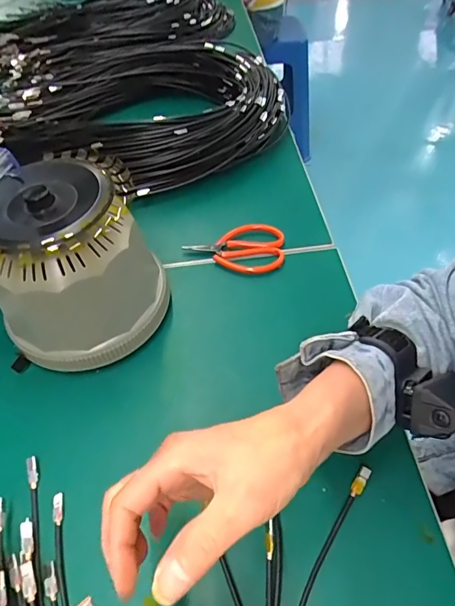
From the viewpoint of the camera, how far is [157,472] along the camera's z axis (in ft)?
0.73

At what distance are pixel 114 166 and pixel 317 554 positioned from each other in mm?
351

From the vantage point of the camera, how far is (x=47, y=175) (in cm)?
37.7

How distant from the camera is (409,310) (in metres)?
0.33

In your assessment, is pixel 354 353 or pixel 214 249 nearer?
pixel 354 353

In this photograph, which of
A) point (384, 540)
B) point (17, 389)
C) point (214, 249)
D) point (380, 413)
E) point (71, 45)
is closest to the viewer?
point (380, 413)

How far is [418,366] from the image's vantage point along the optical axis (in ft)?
1.05

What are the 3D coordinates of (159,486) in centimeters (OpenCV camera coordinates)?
(-3.5, 9.6, 22.3)

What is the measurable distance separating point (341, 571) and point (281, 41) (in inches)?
63.95

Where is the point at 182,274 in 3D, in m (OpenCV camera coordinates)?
(-0.050, -0.032, 0.484)

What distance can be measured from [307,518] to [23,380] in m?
0.28

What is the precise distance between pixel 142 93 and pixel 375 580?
30.42 inches

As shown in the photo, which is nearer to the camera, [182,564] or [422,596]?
[182,564]

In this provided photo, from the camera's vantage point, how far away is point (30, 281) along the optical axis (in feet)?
1.11

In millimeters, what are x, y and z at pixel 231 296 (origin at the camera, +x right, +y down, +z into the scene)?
(4, -8, 476)

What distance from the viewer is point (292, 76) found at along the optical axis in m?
1.67

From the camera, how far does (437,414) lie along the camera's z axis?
27.1 cm

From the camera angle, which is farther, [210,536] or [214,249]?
[214,249]

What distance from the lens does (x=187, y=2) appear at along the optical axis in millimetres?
952

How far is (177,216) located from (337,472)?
1.328ft

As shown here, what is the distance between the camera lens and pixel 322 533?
0.32m

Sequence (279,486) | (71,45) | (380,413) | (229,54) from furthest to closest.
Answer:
(71,45) → (229,54) → (380,413) → (279,486)

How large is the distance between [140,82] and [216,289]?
486mm
